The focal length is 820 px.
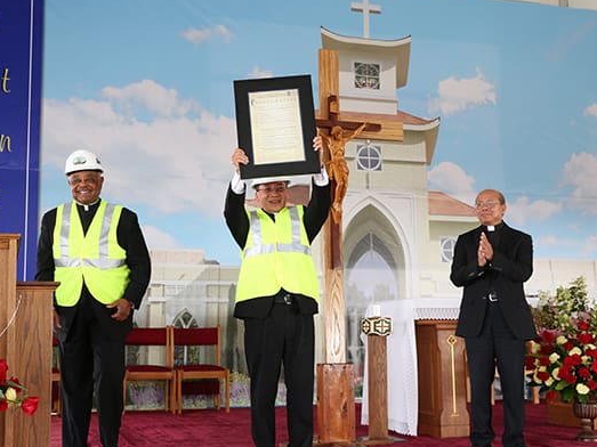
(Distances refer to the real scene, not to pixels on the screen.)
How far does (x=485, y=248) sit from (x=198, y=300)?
3.84 m

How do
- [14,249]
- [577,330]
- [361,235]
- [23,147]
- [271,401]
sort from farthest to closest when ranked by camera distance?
[361,235]
[23,147]
[577,330]
[271,401]
[14,249]

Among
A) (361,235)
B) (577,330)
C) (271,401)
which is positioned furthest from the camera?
(361,235)

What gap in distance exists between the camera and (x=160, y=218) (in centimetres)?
761

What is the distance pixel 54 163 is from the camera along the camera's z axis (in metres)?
7.18

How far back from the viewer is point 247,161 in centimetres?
386

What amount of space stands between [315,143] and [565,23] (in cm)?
624

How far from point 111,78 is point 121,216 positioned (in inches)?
156

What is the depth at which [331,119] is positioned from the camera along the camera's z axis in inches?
198

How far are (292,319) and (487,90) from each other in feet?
18.6

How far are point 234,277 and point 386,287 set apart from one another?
1.67 metres

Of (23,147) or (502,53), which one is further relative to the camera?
(502,53)

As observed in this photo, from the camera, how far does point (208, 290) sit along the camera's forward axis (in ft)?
25.2

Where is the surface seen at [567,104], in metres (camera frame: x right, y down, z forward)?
(2.93, -1.30, 8.97)

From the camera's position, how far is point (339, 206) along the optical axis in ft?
16.2

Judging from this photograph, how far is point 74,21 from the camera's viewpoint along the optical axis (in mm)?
7498

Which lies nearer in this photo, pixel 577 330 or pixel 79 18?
pixel 577 330

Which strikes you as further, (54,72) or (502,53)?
(502,53)

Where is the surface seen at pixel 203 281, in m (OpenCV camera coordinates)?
(-0.90, 0.54, 7.68)

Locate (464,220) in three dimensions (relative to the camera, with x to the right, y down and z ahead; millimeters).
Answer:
(1747, -30, 8655)

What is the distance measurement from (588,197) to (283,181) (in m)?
5.81

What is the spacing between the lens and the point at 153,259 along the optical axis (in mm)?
7575

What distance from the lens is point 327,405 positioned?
4.64m
